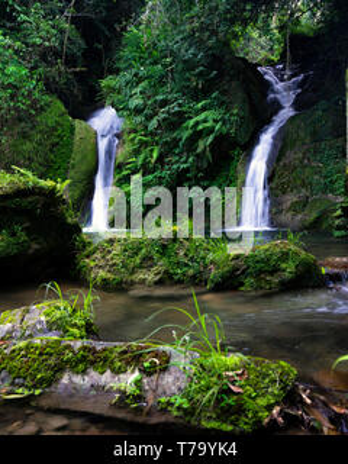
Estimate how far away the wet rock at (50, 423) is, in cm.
169.9
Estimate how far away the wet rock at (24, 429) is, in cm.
164.2
